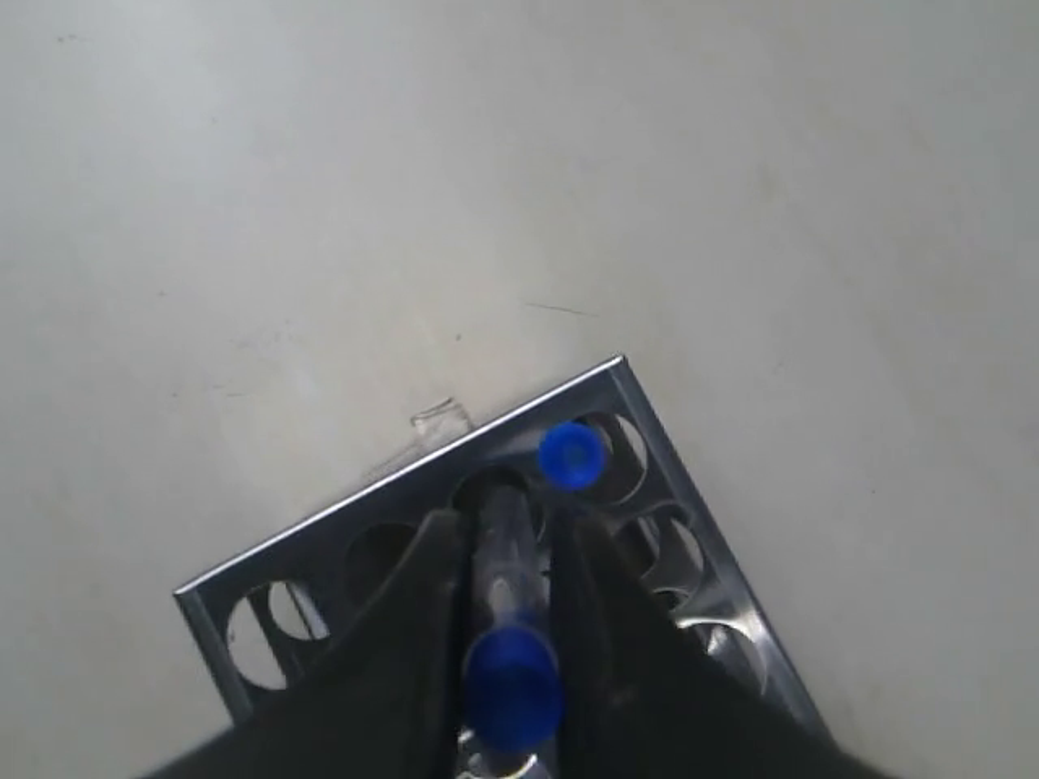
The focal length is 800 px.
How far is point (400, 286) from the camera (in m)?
0.267
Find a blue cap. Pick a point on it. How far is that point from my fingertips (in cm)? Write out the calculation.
Where the fingertips would meet: pixel (513, 568), depth ~ 12.0 cm
Blue cap: pixel (572, 453), depth ~ 14.3 cm
Ahead = object depth - fingertip depth = 14.3 - 12.0 = 2.3 cm
Right of the fingertips ~ 1.0 cm
Down from the fingertips ~ -1.4 cm
Distance = sqrt(ahead**2 + right**2 + down**2) = sqrt(2.3**2 + 1.0**2 + (-1.4)**2) = 2.9 cm
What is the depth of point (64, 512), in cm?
25.0
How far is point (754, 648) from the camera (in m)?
0.173
